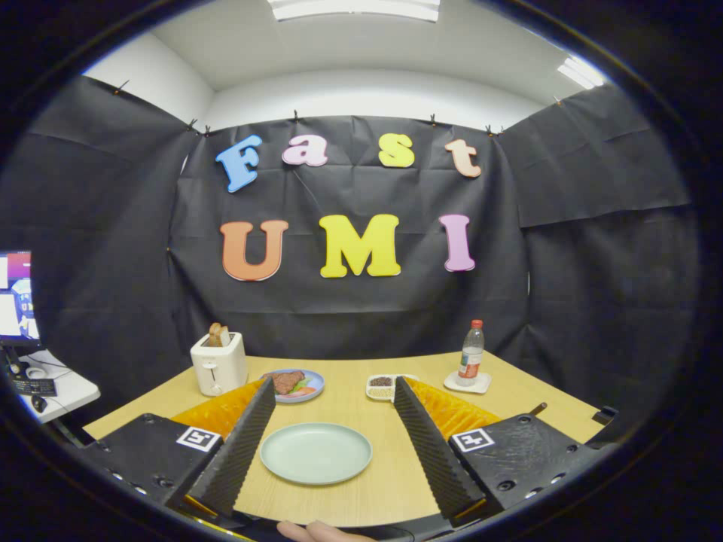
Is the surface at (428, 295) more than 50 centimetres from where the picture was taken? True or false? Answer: true
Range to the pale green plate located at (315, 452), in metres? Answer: 0.318 metres
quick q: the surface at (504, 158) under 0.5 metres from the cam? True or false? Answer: false
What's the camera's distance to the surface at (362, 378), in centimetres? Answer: 71.1 centimetres
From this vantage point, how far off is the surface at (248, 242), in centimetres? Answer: 98.1 centimetres
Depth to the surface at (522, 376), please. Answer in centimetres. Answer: 57.8 centimetres
